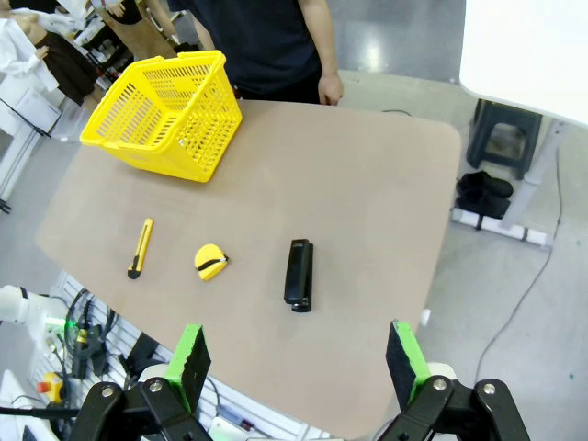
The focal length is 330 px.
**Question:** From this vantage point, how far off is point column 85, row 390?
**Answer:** 78.7 cm.

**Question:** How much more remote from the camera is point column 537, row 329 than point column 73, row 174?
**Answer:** 15.0 cm.

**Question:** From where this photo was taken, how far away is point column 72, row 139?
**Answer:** 268.2 cm.

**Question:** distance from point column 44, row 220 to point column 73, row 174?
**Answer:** 19.6 cm.

